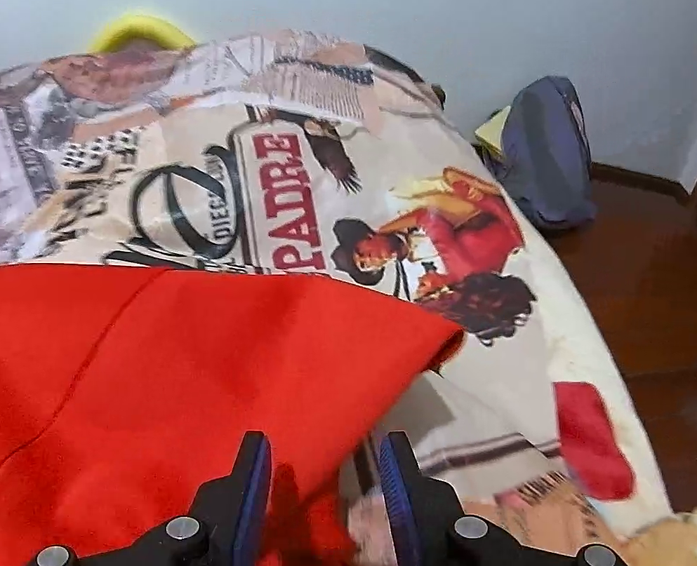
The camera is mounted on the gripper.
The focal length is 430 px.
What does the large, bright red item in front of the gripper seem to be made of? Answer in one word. Fabric
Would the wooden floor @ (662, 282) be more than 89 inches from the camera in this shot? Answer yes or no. No.
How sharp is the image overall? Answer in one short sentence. The image is somewhat soft and grainy, with fine details smeared.
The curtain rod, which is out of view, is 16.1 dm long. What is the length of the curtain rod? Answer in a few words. 16.1 dm
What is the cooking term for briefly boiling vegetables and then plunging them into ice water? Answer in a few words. Blanching
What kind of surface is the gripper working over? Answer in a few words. A bed with printed bedding
